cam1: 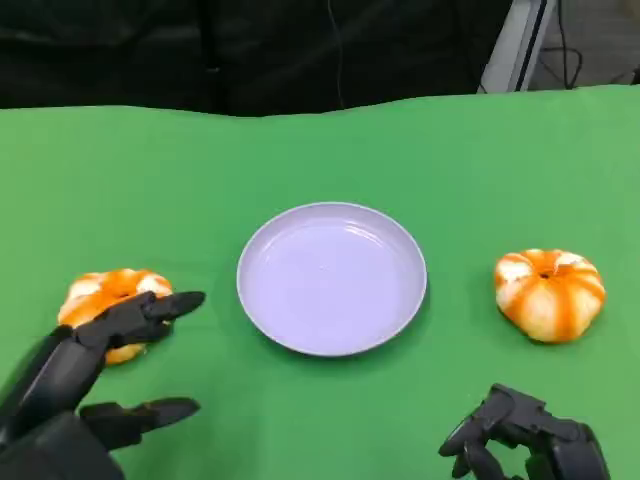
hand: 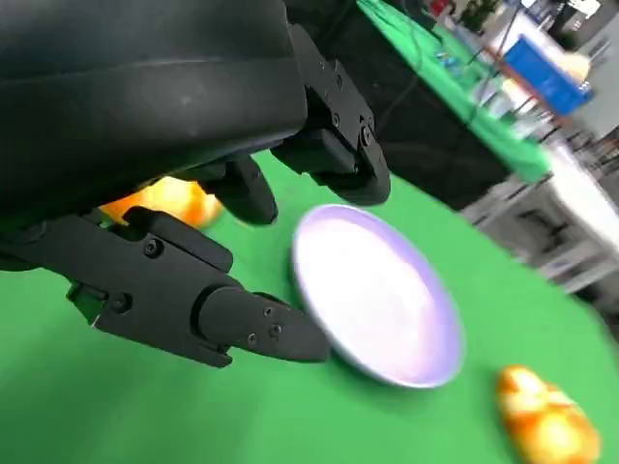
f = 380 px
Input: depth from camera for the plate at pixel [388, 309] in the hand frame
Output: 374mm
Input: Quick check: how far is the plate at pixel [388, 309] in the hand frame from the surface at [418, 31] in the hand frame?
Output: 940mm
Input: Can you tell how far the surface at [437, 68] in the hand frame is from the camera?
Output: 908mm
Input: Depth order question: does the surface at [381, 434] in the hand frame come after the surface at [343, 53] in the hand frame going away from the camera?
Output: no
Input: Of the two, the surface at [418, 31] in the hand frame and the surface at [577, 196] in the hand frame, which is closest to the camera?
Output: the surface at [418, 31] in the hand frame
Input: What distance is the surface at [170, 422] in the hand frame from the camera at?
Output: 207mm
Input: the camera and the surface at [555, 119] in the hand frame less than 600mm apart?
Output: no
